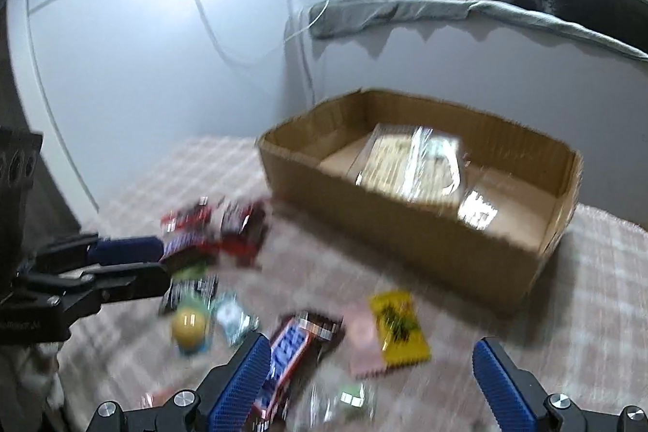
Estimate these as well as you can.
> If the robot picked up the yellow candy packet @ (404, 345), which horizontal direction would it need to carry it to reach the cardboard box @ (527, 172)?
Right.
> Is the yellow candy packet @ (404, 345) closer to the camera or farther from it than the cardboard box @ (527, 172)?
Closer.
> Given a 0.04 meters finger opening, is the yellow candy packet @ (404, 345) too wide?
No.
